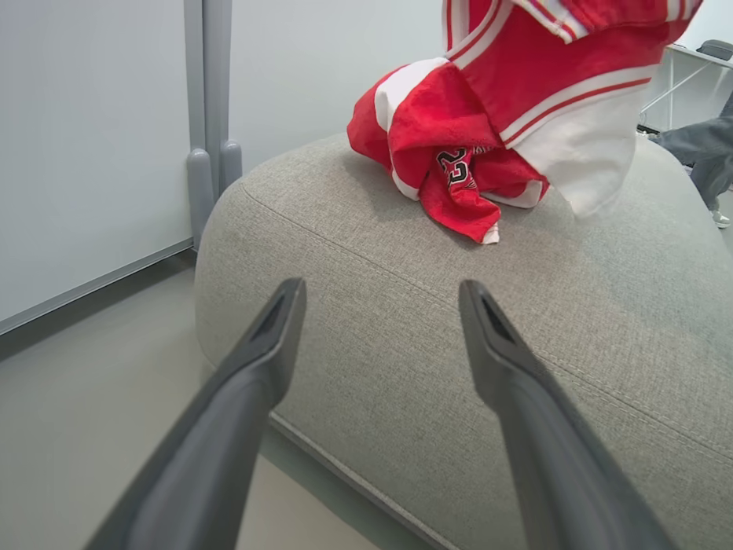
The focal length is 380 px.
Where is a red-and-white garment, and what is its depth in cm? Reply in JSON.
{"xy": [498, 120], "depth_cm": 28.6}
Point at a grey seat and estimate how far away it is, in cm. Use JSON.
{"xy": [620, 289], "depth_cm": 30.4}
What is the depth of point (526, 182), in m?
0.342
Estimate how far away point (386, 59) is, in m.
0.954
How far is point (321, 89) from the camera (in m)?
0.802
